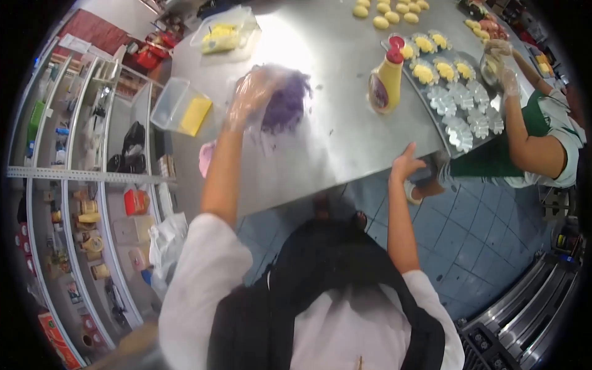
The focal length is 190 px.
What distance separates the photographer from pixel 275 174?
0.526 meters

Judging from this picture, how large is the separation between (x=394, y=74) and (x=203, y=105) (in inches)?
23.91

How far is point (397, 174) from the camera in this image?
1.412 feet

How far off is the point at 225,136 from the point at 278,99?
0.233 m

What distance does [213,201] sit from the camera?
31.4 centimetres

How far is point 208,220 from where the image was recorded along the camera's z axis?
0.921 feet

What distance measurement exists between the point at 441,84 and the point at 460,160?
3.934 feet

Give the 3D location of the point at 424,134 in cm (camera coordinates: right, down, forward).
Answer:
(35.8, -14.7, 43.5)

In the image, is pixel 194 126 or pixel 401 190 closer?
pixel 401 190

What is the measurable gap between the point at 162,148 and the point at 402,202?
2.447 m

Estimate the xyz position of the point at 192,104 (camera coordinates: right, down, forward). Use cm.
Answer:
(-38.8, -30.3, 59.0)

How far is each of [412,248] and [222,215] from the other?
0.393 meters

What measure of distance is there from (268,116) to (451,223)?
159.4cm

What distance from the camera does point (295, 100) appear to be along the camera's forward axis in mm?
501

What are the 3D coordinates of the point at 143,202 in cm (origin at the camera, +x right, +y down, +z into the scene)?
(-125.1, 12.8, 119.3)

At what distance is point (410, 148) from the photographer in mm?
440

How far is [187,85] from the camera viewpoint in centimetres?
44.3

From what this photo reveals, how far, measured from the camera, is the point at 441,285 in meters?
1.132

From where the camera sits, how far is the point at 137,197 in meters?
1.141
